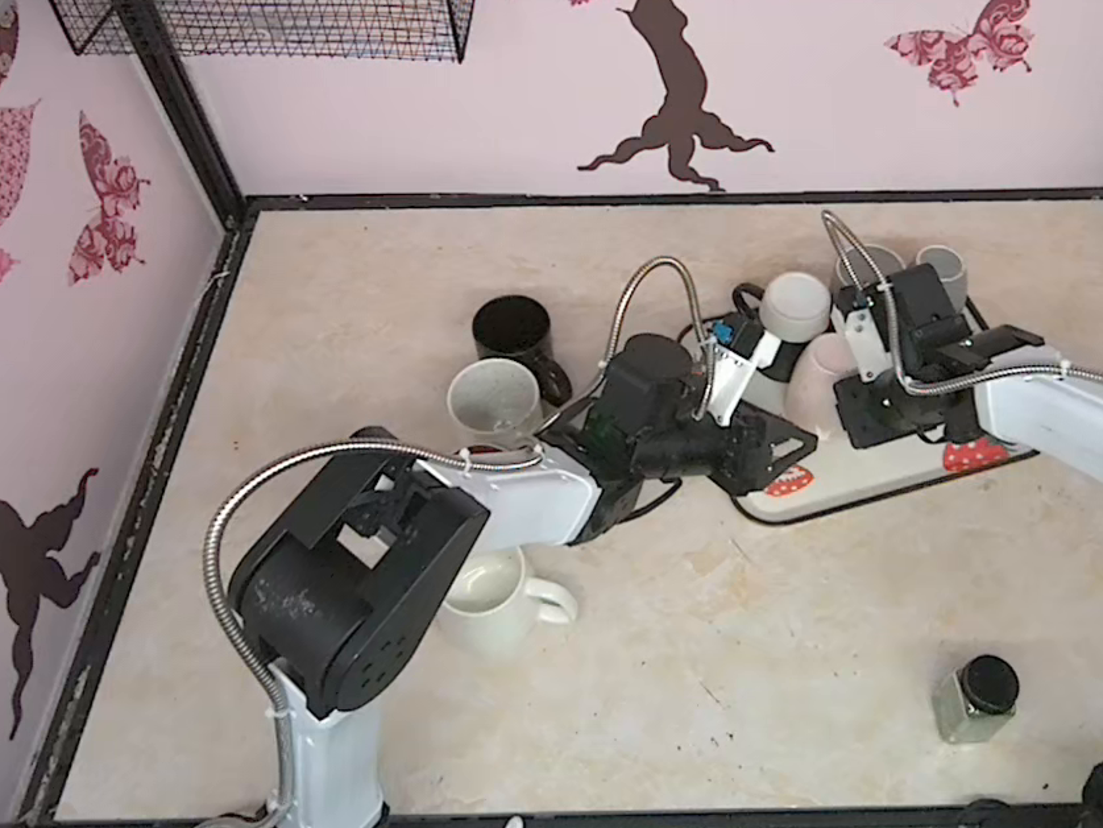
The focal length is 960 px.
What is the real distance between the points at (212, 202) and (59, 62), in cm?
36.9
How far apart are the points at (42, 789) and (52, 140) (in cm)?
57.4
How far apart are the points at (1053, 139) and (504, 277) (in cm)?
72.6
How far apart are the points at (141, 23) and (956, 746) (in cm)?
106.3
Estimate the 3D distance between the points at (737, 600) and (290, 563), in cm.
50.3
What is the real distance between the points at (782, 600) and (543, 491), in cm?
37.2
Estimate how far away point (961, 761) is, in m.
0.818
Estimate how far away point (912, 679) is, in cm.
86.2
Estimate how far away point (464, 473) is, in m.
0.566
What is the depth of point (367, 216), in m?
1.219
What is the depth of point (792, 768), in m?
0.809
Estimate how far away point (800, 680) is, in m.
0.860
